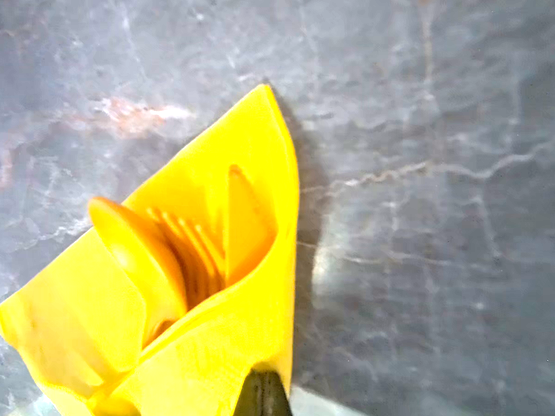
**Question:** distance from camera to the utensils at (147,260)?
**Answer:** 9.1 cm.

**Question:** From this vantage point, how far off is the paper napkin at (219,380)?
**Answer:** 9.3 cm.

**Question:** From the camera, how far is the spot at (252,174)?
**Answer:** 7.9 cm.

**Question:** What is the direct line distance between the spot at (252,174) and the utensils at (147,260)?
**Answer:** 4.1 cm.

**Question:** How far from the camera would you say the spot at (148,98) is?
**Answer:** 8.7 cm.

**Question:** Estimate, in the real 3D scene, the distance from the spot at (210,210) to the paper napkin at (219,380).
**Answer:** 4.9 cm.

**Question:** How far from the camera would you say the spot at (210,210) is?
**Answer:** 8.7 cm.

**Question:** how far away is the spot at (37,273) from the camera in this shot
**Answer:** 14.4 cm.

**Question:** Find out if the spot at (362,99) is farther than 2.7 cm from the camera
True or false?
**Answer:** True.

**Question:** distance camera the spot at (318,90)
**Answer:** 6.9 cm.

